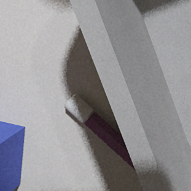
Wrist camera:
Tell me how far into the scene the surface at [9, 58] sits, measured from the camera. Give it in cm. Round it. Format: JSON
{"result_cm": 19}

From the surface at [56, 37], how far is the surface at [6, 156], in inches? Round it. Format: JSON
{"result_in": 3}

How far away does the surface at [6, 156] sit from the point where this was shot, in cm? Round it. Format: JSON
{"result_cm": 18}

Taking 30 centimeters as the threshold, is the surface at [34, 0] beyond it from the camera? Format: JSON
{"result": false}

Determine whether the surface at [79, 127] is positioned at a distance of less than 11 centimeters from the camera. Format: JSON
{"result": false}

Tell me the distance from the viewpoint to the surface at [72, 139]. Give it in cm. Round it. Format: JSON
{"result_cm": 19}

